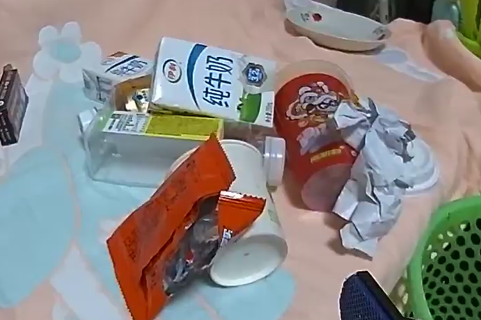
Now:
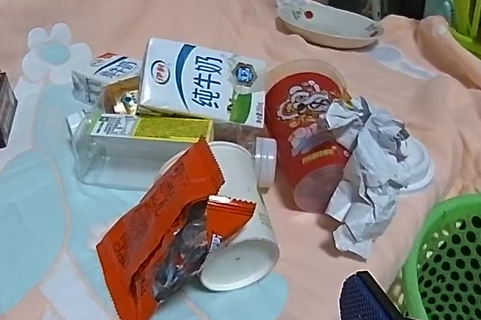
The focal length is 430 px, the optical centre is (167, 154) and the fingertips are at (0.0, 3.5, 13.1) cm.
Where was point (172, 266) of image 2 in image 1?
[182, 261]
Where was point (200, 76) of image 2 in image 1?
[211, 75]
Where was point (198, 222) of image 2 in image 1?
[209, 217]
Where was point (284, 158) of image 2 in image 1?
[292, 157]
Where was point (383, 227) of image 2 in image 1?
[389, 226]
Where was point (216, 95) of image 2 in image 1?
[227, 94]
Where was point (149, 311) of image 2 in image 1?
[159, 305]
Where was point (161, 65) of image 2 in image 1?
[172, 64]
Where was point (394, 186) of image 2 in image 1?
[400, 185]
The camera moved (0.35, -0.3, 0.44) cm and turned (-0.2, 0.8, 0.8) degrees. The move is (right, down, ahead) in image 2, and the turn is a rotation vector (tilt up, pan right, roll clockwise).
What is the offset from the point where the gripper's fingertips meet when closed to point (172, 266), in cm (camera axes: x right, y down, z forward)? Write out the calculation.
Match in image 1: (182, 261)
Lens distortion: small
Corrected for the turn = (182, 261) rotated by (0.2, -0.8, -0.8) degrees = (177, 259)
Parallax in y = 259 − 266 = -7 px, too small to triangulate
Depth by eye ≈ 23.1 cm
Right of the camera ≈ 0.3 cm
Down from the camera ≈ 6.2 cm
Offset = (right, down, depth) − fingertips = (0.3, 6.2, 23.1) − (0.0, 3.5, 13.1) = (0.3, 2.7, 10.0) cm
Between the fingers? no
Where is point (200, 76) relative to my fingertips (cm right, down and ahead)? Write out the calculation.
Match in image 1: (211, 75)
Lens distortion: small
Corrected for the turn = (211, 75) rotated by (0.2, -0.8, -0.8) degrees = (204, 73)
Parallax in x = 204 − 200 = 4 px, too small to triangulate
Depth by eye ≈ 35.5 cm
Right of the camera = (x − centre x) × depth ÷ focal length = (200 − 167) × 35.5 ÷ 430 = 2.7 cm
Down from the camera = (y − centre y) × depth ÷ focal length = (76 − 154) × 35.5 ÷ 430 = -6.4 cm
Offset = (right, down, depth) − fingertips = (2.7, -6.4, 35.5) − (0.0, 3.5, 13.1) = (2.7, -9.9, 22.4) cm
Between the fingers? no
